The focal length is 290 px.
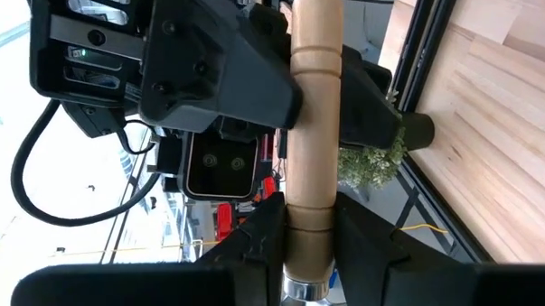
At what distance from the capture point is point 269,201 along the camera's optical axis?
0.095 meters

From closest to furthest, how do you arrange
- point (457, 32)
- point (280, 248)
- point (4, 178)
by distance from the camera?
1. point (280, 248)
2. point (457, 32)
3. point (4, 178)

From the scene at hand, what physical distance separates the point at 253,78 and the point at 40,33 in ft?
0.303

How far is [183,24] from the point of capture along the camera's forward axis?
0.117m

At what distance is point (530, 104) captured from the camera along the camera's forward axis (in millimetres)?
337

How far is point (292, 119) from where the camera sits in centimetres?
8.5

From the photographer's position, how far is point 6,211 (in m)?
2.654

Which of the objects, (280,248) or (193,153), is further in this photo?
(193,153)

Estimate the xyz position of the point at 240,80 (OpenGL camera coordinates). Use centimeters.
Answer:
(-1.0, 2.4, -9.7)

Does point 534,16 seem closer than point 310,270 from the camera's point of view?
No

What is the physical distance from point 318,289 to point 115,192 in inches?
175.12

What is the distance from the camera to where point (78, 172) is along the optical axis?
11.448 ft

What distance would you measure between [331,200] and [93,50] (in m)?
0.116

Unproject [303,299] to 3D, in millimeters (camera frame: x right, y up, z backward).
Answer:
(10, -46, -91)

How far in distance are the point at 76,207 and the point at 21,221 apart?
644 mm

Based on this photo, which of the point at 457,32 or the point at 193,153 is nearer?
the point at 193,153

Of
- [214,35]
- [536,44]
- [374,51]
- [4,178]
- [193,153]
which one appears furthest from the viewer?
[4,178]

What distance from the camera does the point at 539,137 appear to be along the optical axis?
33.0 centimetres

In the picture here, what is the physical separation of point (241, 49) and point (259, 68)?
0.011 meters

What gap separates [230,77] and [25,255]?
11.842ft

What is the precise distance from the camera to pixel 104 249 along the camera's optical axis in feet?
11.742

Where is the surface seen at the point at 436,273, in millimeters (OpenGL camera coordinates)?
(24, -18, -42)

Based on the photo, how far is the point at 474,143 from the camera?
1.385 ft
